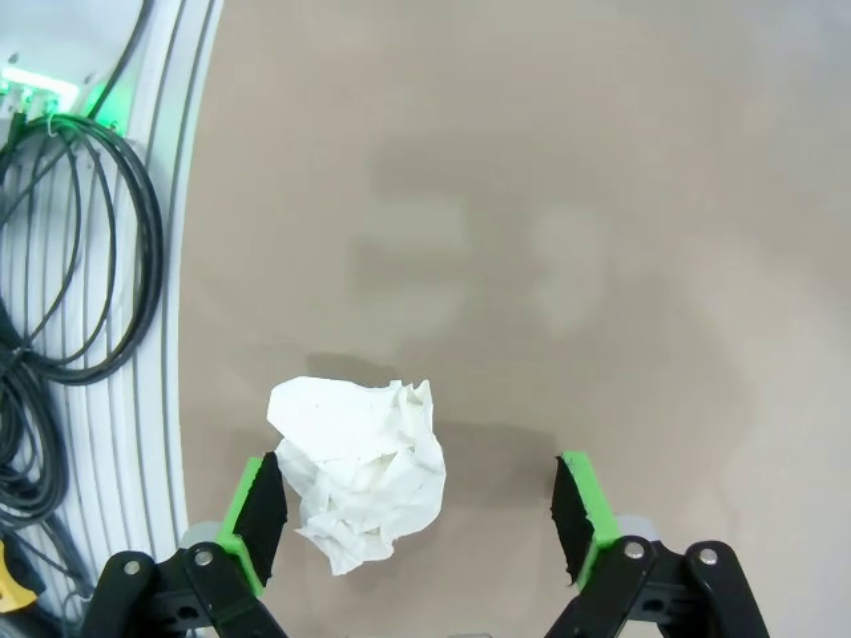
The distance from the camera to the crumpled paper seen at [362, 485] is 0.125 m.
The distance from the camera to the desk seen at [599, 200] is 0.134 m.
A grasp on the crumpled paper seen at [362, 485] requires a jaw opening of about 0.044 m.
